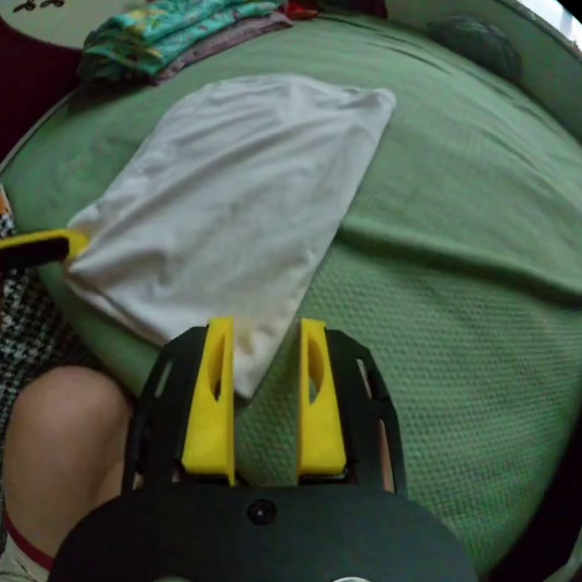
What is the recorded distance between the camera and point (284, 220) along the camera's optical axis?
200 mm

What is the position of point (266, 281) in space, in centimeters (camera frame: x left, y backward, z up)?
(1.8, -18.5, 0.8)

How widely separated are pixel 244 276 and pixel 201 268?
3.7cm

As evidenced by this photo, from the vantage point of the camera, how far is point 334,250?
0.199 meters

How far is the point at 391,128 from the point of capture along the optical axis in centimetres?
25.3

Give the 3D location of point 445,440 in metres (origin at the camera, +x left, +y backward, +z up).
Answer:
(-0.124, -0.143, -0.109)

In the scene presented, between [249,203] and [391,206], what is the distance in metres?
0.127

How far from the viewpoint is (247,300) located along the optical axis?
181 mm

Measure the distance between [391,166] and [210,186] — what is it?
0.180m

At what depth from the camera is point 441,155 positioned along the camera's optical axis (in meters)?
0.240

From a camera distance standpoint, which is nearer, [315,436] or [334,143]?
[315,436]

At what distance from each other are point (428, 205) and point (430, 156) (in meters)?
0.085

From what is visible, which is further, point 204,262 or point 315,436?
point 204,262

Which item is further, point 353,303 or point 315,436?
point 353,303

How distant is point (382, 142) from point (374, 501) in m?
0.306

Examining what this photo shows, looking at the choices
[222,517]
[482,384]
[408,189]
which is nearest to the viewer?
[222,517]

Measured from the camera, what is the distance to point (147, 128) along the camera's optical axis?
0.287 meters

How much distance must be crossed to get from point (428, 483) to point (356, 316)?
0.147 meters

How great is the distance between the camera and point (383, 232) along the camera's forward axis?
0.646ft

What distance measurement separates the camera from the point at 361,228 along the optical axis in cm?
19.9

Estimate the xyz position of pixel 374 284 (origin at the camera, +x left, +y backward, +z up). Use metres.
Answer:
(-0.066, -0.188, 0.006)

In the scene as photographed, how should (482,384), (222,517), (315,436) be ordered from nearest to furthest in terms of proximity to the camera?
(222,517)
(315,436)
(482,384)

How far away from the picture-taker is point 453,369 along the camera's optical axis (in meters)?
0.163
